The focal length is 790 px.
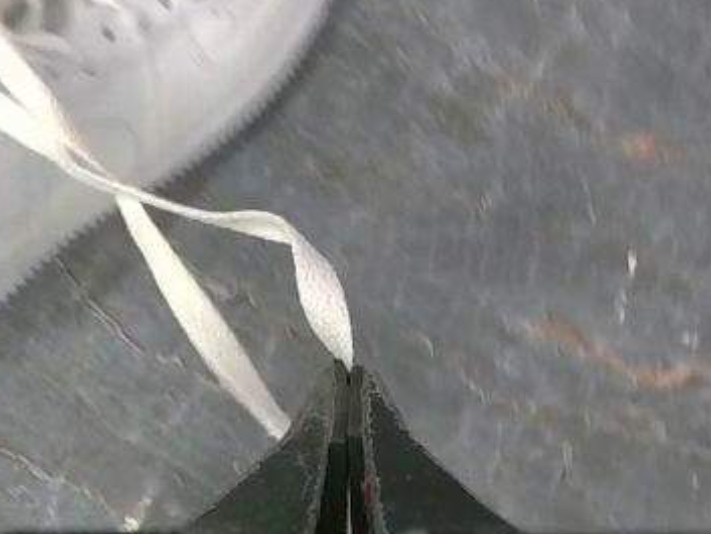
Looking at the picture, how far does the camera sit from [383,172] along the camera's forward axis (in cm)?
36.2

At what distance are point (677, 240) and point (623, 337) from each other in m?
0.06

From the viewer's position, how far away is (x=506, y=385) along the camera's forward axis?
36.6 cm

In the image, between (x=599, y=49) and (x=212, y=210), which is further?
(x=599, y=49)

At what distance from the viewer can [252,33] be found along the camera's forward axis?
0.31 m

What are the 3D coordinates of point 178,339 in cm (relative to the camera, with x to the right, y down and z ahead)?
(-7.8, 3.2, 34.6)

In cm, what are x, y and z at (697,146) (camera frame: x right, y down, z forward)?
(16.8, -5.9, 38.5)

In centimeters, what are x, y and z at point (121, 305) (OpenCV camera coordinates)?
(-10.1, 1.7, 34.2)

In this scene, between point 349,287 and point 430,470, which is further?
point 349,287

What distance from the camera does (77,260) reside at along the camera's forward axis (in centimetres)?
34.1

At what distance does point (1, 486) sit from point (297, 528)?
0.30m

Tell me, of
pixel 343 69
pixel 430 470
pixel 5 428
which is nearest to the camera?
pixel 430 470

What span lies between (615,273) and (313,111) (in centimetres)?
16.2

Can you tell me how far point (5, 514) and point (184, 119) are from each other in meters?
0.18

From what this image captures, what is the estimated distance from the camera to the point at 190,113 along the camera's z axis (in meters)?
0.31

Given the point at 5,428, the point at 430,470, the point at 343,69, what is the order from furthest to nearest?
the point at 343,69
the point at 5,428
the point at 430,470

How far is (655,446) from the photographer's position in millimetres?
376

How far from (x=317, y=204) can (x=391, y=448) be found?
26.2 centimetres

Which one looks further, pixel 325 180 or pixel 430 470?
pixel 325 180

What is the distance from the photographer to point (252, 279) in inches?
13.82

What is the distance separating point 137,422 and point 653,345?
243 millimetres

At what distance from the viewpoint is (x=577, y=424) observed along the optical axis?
1.215 feet

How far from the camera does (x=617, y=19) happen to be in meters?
0.38
